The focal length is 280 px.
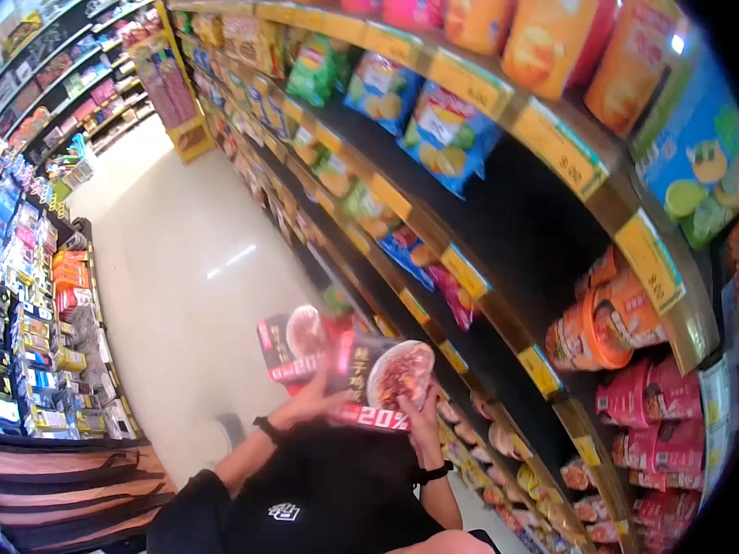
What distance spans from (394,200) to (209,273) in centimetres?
217.9

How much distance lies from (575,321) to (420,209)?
0.290 m

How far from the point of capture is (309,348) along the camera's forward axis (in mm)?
673

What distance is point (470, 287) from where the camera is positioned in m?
0.413

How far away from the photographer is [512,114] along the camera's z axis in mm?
197

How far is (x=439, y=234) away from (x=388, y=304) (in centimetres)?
45.8

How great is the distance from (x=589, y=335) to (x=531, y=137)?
0.229 metres

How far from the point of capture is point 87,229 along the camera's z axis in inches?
60.83

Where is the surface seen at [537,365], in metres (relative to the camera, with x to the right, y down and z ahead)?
(0.257, 0.133, 0.361)

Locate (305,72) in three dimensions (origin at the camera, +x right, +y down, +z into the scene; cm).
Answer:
(-12.5, -44.3, 48.3)

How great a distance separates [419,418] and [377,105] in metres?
0.558

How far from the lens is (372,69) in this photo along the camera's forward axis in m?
0.427

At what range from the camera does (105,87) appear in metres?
1.624

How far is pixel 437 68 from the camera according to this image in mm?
224

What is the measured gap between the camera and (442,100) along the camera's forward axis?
361 millimetres

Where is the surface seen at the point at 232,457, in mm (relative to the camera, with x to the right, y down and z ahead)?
(-227, 317, 375)

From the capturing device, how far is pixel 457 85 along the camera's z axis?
21.9cm

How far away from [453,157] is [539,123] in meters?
0.230
